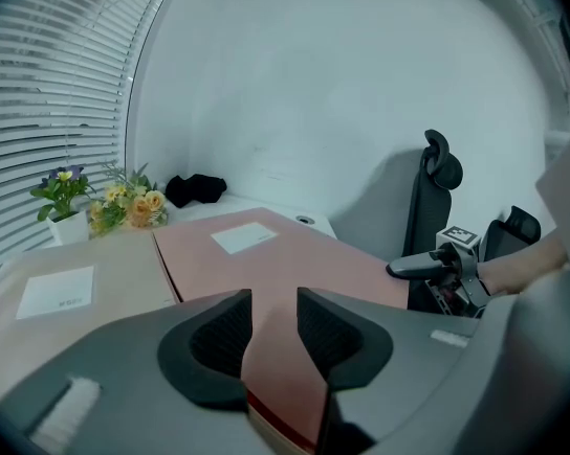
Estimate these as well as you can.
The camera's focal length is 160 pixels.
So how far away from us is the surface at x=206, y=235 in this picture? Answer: ~0.183m.
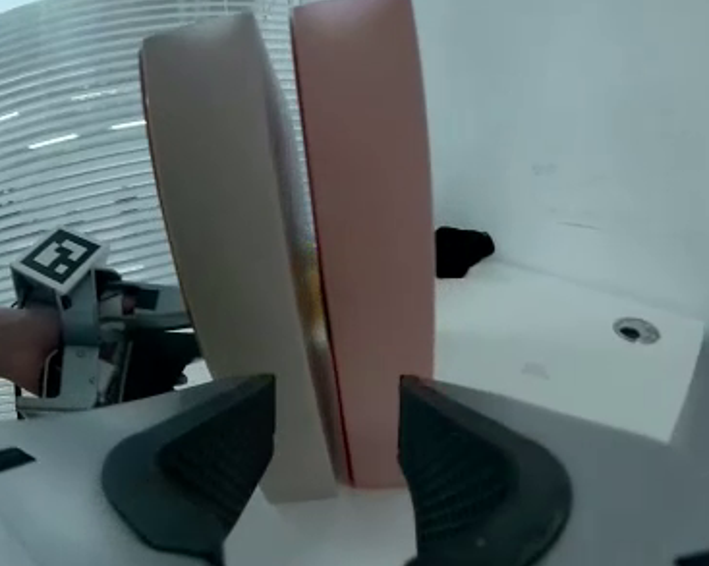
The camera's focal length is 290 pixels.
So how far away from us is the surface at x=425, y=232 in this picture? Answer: ~0.137m.
